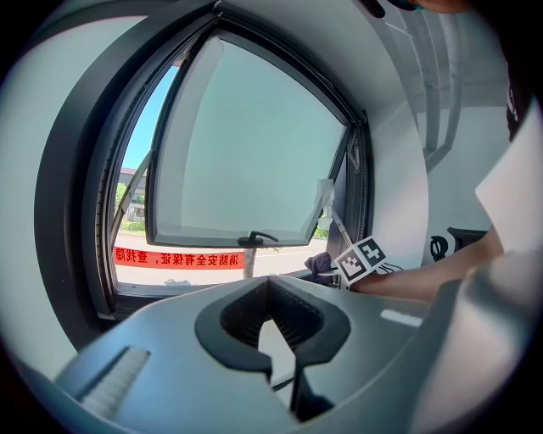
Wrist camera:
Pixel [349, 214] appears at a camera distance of 23.8 inches.
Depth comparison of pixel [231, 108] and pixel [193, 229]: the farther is pixel [193, 229].
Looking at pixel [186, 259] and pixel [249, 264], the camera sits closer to pixel [186, 259].
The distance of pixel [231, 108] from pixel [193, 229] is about 17.8 inches.
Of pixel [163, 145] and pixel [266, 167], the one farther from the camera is pixel [266, 167].
